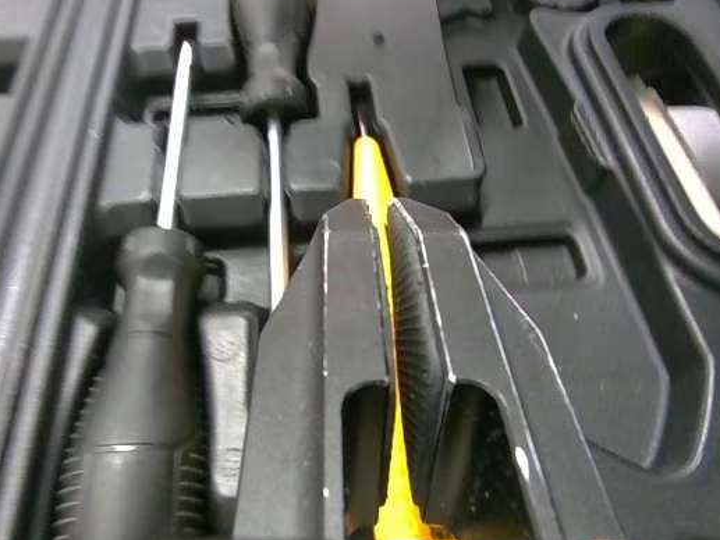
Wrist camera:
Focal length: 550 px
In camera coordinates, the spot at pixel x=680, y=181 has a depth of 13.0 centimetres.
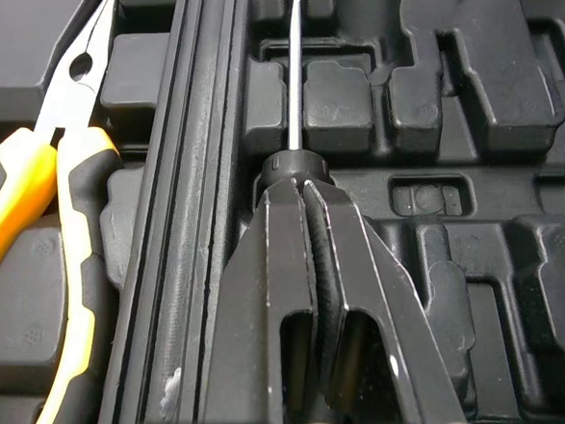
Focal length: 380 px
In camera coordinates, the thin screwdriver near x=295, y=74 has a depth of 12.2 centimetres.
